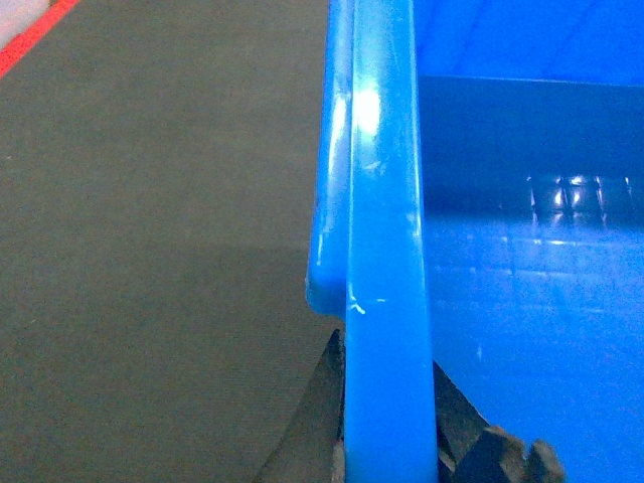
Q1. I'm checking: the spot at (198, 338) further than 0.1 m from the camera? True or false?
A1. True.

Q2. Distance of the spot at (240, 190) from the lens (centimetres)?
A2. Around 44.5 cm.

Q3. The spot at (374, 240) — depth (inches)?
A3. Around 2.9 in.

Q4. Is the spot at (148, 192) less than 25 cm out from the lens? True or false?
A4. False.

